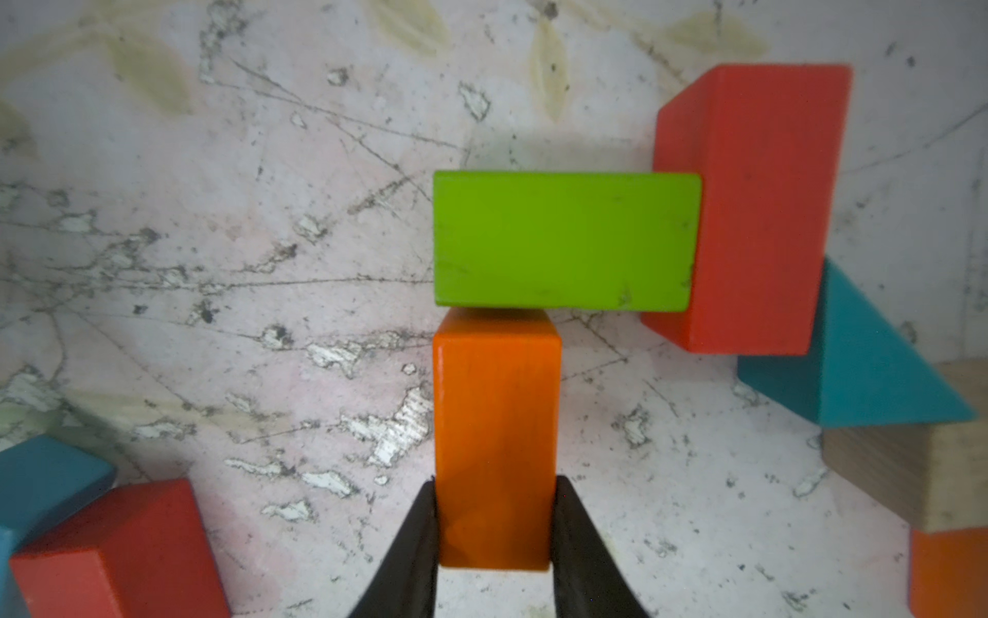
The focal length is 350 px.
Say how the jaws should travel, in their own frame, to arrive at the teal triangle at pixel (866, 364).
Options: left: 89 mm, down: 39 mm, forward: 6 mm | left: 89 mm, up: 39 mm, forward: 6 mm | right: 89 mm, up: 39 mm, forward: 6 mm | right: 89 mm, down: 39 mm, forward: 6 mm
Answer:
right: 89 mm, up: 39 mm, forward: 6 mm
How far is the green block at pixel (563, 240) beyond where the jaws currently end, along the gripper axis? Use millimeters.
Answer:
15 mm
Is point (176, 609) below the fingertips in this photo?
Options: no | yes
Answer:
yes
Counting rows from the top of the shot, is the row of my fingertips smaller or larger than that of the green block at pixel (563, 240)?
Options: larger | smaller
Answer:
larger
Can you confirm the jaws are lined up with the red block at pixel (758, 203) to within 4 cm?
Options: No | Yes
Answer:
No
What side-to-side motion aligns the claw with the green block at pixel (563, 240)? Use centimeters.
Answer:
Right: 1.6 cm
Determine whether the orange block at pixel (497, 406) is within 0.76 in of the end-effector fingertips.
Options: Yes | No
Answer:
No
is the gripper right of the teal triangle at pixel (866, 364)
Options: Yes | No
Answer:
No
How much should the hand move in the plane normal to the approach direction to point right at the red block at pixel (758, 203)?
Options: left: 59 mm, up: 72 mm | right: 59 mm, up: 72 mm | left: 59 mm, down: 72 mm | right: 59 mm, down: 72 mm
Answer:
right: 59 mm, up: 72 mm
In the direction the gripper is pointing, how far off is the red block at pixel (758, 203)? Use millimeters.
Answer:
16 mm
